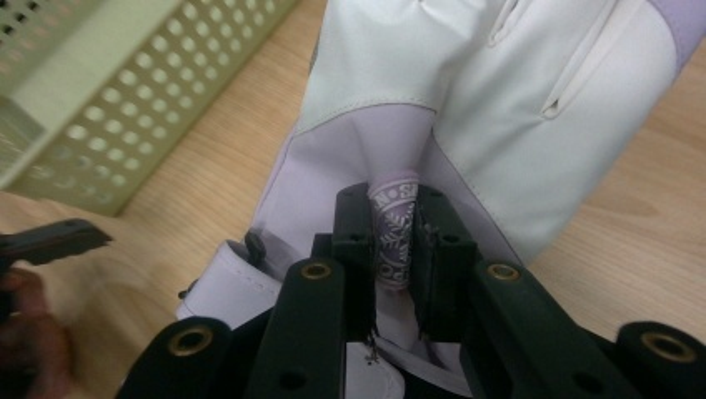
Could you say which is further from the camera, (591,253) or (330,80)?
(591,253)

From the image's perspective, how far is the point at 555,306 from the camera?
6.1 centimetres

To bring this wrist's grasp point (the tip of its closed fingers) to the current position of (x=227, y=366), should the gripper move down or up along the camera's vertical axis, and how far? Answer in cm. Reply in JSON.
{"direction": "down", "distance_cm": 1.7}

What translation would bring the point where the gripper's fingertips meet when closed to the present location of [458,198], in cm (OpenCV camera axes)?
(2.5, -0.9, 0.2)

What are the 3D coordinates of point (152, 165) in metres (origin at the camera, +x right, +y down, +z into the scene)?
(-0.152, -0.027, 0.274)

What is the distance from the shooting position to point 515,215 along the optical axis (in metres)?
0.114

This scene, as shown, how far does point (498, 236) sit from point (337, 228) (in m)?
0.060

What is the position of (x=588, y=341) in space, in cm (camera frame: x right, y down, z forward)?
(3.5, 2.1, 5.3)

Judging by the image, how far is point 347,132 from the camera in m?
0.100

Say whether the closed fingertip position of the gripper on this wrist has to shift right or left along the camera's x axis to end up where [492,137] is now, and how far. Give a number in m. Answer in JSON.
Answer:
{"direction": "right", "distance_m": 0.033}

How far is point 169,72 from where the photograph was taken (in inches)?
9.66

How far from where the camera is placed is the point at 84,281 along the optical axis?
25.8 cm

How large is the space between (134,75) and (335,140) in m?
0.191

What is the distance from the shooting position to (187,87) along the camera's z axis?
264mm

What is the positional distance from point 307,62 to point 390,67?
0.217 m

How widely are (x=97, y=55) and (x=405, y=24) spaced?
35.8 centimetres

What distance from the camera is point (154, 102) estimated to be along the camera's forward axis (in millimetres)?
248

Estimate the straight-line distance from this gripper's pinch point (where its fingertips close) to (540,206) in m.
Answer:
0.050

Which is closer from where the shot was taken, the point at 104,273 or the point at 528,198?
the point at 528,198

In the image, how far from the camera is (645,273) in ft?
0.656

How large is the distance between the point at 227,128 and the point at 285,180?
0.187 meters

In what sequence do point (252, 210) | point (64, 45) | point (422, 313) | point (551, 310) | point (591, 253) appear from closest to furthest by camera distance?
point (551, 310), point (422, 313), point (591, 253), point (252, 210), point (64, 45)

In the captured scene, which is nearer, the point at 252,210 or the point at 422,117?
the point at 422,117

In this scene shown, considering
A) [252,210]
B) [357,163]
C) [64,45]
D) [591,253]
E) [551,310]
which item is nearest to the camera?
[551,310]

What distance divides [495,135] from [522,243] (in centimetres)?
3.6

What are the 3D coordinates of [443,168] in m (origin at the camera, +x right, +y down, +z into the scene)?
(0.029, -0.010, 0.115)

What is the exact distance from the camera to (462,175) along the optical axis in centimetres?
11.5
